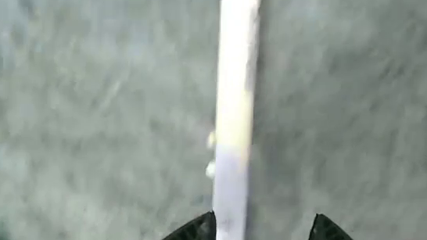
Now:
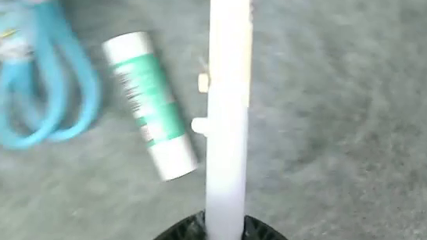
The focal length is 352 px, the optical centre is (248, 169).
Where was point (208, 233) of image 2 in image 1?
moved
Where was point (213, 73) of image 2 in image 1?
moved
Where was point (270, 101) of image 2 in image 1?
[146, 224]
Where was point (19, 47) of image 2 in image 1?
out of view
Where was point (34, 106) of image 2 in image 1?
out of view
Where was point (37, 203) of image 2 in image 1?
out of view
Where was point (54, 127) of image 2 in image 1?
out of view
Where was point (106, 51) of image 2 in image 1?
out of view
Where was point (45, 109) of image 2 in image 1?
out of view
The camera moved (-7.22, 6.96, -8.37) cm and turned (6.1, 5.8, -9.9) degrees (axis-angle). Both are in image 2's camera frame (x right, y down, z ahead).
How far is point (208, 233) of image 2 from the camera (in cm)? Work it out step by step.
In image 1: it moved, so can't triangulate
Estimated depth ≈ 12.5 cm
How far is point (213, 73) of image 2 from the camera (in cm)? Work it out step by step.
In image 1: it moved, so can't triangulate
Estimated depth ≈ 11.2 cm
